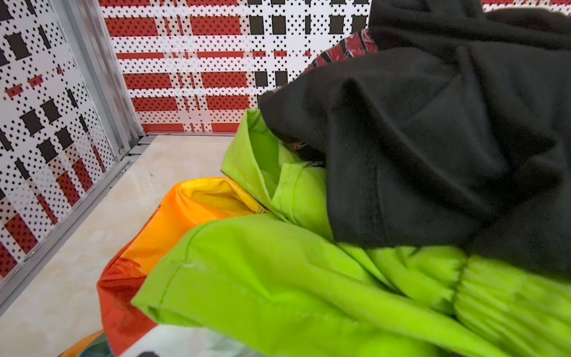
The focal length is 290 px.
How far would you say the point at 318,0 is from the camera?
1.342ft

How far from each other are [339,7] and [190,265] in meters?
0.401

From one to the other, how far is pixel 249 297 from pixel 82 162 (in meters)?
0.420

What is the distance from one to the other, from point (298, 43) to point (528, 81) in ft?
1.244

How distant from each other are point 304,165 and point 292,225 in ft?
0.120

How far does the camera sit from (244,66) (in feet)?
1.510

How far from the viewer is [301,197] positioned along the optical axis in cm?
13.2

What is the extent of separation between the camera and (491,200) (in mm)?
89

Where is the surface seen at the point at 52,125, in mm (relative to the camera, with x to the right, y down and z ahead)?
(-286, -59, 384)

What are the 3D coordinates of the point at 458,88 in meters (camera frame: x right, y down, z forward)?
(0.060, -0.029, 0.102)

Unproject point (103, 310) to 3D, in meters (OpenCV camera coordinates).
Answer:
(-0.088, 0.060, 0.144)

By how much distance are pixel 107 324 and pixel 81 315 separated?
0.364ft

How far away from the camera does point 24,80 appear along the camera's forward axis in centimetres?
35.1

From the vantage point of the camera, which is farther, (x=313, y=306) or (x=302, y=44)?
(x=302, y=44)

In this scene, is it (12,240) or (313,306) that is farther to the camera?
(12,240)

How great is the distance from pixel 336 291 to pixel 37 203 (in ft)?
1.306

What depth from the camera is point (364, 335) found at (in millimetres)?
96

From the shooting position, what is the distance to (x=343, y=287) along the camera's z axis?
94 mm

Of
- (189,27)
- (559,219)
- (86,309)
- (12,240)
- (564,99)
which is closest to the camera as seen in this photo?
(559,219)

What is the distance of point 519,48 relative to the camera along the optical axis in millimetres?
105

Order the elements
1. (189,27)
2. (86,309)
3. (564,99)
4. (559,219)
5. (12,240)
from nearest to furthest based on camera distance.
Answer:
(559,219) → (564,99) → (86,309) → (12,240) → (189,27)

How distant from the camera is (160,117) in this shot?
509 mm

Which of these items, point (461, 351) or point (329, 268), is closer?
point (461, 351)
